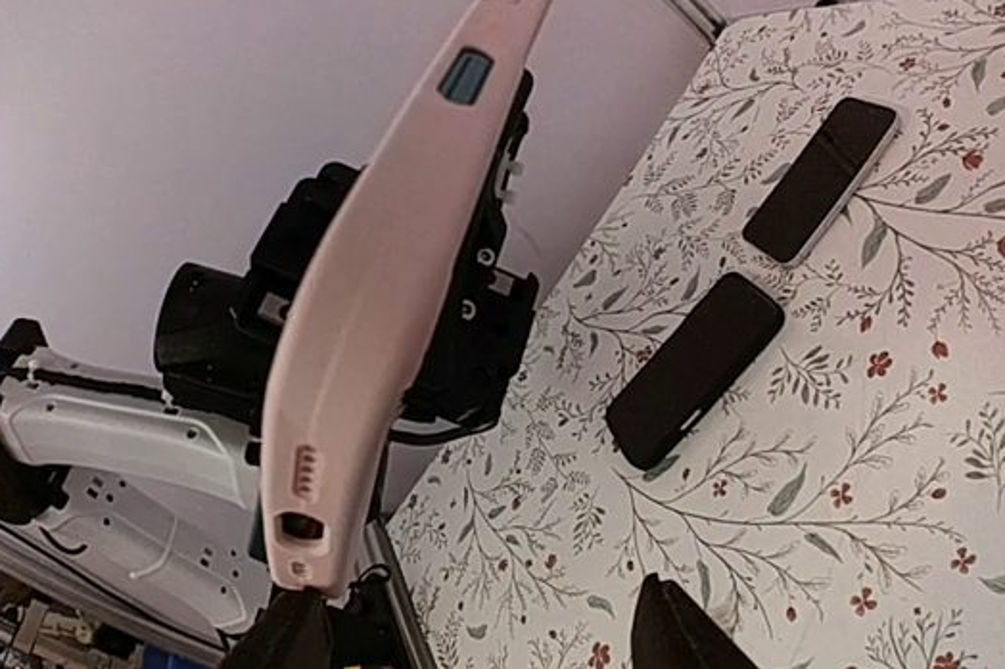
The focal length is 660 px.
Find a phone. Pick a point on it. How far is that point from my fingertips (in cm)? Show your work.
Where the fingertips would meet: pixel (477, 619), depth ≈ 9.3 cm
Phone: pixel (737, 317), depth ≈ 42.6 cm
Forward = object depth - fingertip depth = 42.6 - 9.3 = 33.3 cm
Right of the fingertips ≈ 18.4 cm
Down from the fingertips ≈ -3.0 cm
Distance = √(forward² + right² + down²) = √(33.3² + 18.4² + (-3.0)²) = 38.2 cm
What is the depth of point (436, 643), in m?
0.506
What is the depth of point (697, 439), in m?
0.414
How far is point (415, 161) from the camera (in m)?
0.071
